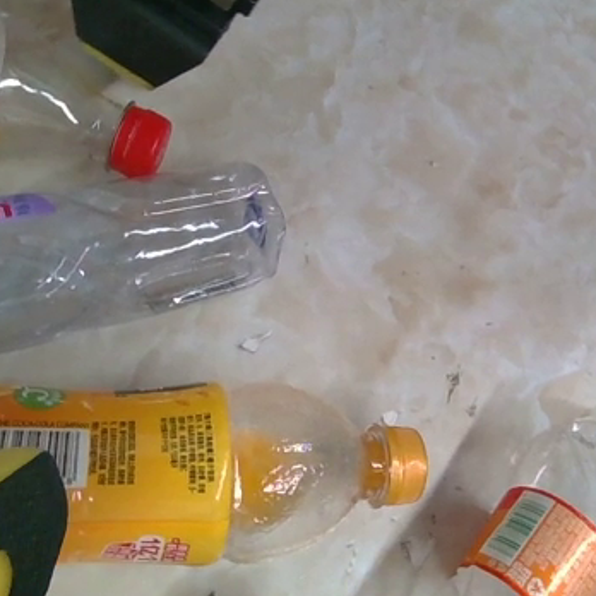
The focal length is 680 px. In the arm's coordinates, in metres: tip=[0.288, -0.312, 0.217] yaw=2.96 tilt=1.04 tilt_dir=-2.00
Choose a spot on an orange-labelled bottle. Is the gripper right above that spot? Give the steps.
Orange-labelled bottle: at (146, 468)
Going straight down, the gripper lands at: (190, 581)
Offset right in the image ≈ -0.026 m
Offset up in the image ≈ 0.027 m
Image right, in the arm's axes = (cos(yaw), sin(yaw)) = (cos(2.96), sin(2.96)) = (-0.984, 0.181)
Image up, in the arm's axes = (-sin(yaw), cos(yaw)) = (-0.181, -0.984)
Move = offset right × image right + offset up × image up = -0.026 × (-0.984, 0.181) + 0.027 × (-0.181, -0.984) = (0.021, -0.031) m
Goal = tip + move = (0.288, -0.312) + (0.021, -0.031) = (0.309, -0.343) m
Length of the move = √(0.021² + (-0.031)²) = 0.037 m
Lined up (within 0.02 m)? 0.037 ≥ 0.02, so no
